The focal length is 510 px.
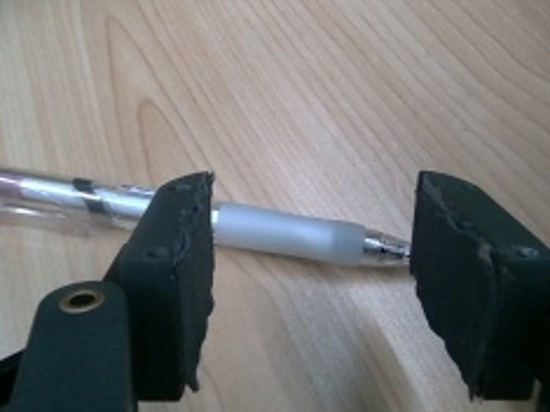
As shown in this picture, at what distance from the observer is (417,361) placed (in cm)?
12.3

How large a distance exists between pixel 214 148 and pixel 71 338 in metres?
0.10

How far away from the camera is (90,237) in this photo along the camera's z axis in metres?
0.14

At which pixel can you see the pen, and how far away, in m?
[129,204], 0.138 m

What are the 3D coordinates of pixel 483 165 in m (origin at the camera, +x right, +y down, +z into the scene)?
(0.063, -0.013, 0.154)

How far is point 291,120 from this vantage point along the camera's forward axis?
0.541ft

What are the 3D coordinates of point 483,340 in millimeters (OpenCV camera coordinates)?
(30, 19, 74)

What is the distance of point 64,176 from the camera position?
0.14 meters

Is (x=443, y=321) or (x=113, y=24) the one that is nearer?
(x=443, y=321)

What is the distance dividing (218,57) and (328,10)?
0.05 metres

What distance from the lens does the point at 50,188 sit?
0.465ft

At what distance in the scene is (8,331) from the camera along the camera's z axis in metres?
0.13

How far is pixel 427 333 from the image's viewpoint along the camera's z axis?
0.13 metres

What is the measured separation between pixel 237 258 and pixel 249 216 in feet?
0.04

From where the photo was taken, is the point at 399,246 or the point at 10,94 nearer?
the point at 399,246

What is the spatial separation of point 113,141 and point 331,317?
0.288 feet

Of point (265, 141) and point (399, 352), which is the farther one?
point (265, 141)

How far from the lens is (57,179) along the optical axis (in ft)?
0.47
